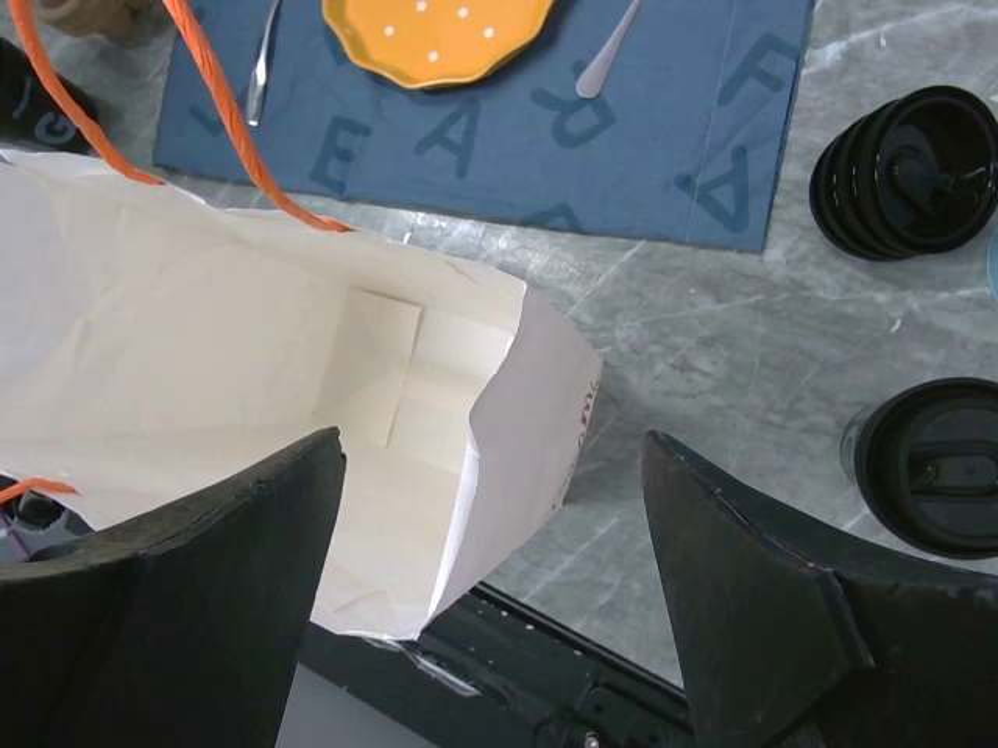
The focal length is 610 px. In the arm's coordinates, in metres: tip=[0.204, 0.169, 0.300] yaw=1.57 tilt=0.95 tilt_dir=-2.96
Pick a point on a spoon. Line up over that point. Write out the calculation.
Spoon: at (594, 77)
Where the gripper would land: (613, 419)
Gap right in the picture ≈ -0.009 m
Gap up in the picture ≈ 0.245 m
Picture right, in the arm's axes = (cos(yaw), sin(yaw)) = (cos(1.57), sin(1.57)) = (0.001, 1.000)
Picture up, in the arm's axes = (-sin(yaw), cos(yaw)) = (-1.000, 0.001)
Move = gap right × picture right + gap up × picture up = -0.009 × (0.001, 1.000) + 0.245 × (-1.000, 0.001) = (-0.245, -0.009) m
New position = tip + move = (0.204, 0.169) + (-0.245, -0.009) = (-0.041, 0.160) m
Length of the move = √((-0.245)² + (-0.009)²) = 0.245 m
Lined up to begin with (within 0.02 m)? 0.245 ≥ 0.02, so no
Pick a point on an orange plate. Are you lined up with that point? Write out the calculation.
Orange plate: at (421, 42)
Where the gripper would land: (613, 419)
Gap right in the picture ≈ -0.139 m
Gap up in the picture ≈ 0.285 m
Picture right, in the arm's axes = (cos(yaw), sin(yaw)) = (cos(1.57), sin(1.57)) = (0.001, 1.000)
Picture up, in the arm's axes = (-sin(yaw), cos(yaw)) = (-1.000, 0.001)
Move = gap right × picture right + gap up × picture up = -0.139 × (0.001, 1.000) + 0.285 × (-1.000, 0.001) = (-0.285, -0.139) m
New position = tip + move = (0.204, 0.169) + (-0.285, -0.139) = (-0.081, 0.030) m
Length of the move = √((-0.285)² + (-0.139)²) = 0.317 m
Lined up (within 0.02 m)? 0.317 ≥ 0.02, so no
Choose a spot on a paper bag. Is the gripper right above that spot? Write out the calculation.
Paper bag: at (181, 335)
Where the gripper would land: (613, 419)
Gap right in the picture ≈ -0.209 m
Gap up in the picture ≈ 0.047 m
Picture right, in the arm's axes = (cos(yaw), sin(yaw)) = (cos(1.57), sin(1.57)) = (0.001, 1.000)
Picture up, in the arm's axes = (-sin(yaw), cos(yaw)) = (-1.000, 0.001)
Move = gap right × picture right + gap up × picture up = -0.209 × (0.001, 1.000) + 0.047 × (-1.000, 0.001) = (-0.047, -0.209) m
New position = tip + move = (0.204, 0.169) + (-0.047, -0.209) = (0.157, -0.040) m
Length of the move = √((-0.047)² + (-0.209)²) = 0.214 m
Lined up (within 0.02 m)? 0.214 ≥ 0.02, so no
